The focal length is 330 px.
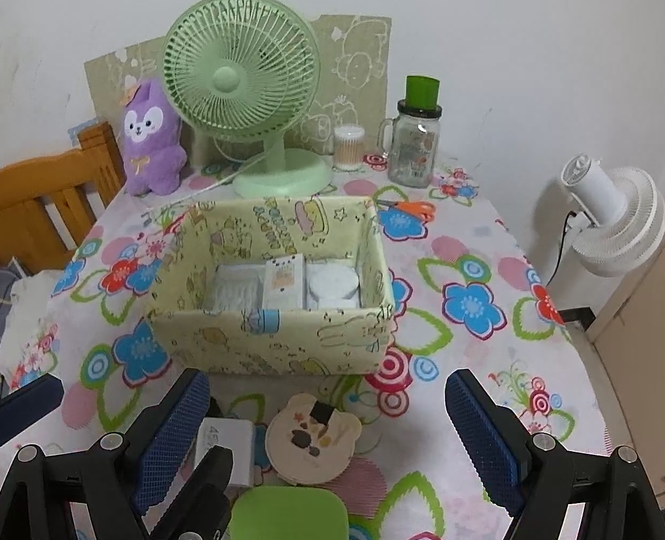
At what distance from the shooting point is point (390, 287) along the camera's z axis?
0.249 meters

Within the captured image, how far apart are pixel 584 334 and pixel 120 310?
5.359 ft

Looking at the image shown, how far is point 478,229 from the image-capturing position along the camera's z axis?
1.515ft

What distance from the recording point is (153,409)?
0.081 meters

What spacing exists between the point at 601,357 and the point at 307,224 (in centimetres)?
144.5

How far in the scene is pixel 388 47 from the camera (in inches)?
19.49

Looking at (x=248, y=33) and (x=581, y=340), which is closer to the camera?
(x=248, y=33)

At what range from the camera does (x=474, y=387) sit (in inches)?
3.74

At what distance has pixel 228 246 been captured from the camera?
367mm

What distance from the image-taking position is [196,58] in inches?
12.30

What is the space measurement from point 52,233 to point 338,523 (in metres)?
0.953

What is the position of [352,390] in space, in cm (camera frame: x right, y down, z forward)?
(1.8, 11.0, 28.8)

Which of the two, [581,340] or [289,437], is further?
[581,340]

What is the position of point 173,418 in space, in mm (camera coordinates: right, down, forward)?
(-46, 43, 81)

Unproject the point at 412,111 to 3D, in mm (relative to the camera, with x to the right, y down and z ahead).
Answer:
(122, -244, 453)

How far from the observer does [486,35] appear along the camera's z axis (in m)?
0.462

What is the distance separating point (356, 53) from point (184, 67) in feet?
1.049

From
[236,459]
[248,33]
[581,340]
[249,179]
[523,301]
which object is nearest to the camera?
[236,459]

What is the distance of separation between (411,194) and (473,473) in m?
0.426

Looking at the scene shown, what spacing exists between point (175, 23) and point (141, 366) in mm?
411

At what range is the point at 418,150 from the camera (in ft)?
1.605

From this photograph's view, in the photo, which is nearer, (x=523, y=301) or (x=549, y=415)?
(x=549, y=415)

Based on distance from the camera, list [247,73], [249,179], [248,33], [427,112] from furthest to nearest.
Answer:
[249,179] > [427,112] > [247,73] > [248,33]
